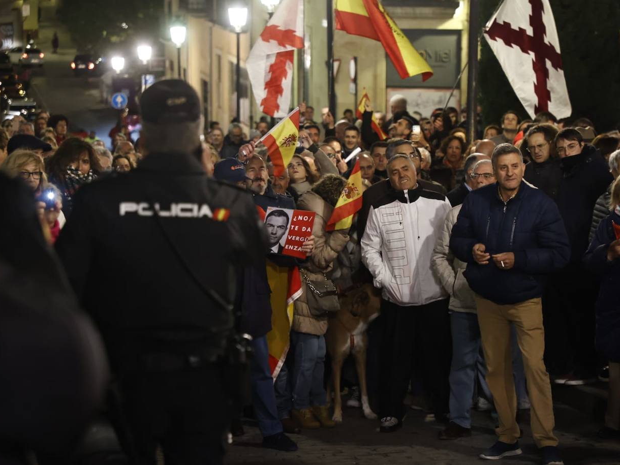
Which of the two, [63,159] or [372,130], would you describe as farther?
[372,130]

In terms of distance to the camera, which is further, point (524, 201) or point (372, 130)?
point (372, 130)

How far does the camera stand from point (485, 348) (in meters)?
7.79

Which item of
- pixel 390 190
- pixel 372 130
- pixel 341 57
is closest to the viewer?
pixel 390 190

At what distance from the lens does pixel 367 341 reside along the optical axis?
9468 mm

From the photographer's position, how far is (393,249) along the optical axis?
888 centimetres

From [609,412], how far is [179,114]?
5.47 m

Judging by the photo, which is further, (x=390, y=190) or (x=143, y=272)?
(x=390, y=190)

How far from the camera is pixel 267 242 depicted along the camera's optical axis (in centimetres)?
413

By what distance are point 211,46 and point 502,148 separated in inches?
1684

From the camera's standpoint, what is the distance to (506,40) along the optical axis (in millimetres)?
12584

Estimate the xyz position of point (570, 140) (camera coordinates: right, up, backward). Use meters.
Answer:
(2.40, 0.85, -9.78)

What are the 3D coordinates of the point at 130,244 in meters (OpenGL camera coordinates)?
(-0.63, -0.04, -3.73)

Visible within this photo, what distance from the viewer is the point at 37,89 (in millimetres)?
77207

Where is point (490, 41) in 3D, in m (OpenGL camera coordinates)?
(2.12, 2.25, -12.47)

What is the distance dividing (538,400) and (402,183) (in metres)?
2.24

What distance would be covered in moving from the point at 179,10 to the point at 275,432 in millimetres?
47472

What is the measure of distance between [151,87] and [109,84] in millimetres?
64621

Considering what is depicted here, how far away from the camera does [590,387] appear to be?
31.1 feet

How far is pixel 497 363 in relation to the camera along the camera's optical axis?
25.4ft

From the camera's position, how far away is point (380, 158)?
12.2 meters

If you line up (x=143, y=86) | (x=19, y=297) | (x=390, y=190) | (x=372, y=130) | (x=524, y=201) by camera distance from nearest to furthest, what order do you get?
(x=19, y=297)
(x=524, y=201)
(x=390, y=190)
(x=372, y=130)
(x=143, y=86)

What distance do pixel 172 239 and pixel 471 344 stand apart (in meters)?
5.25
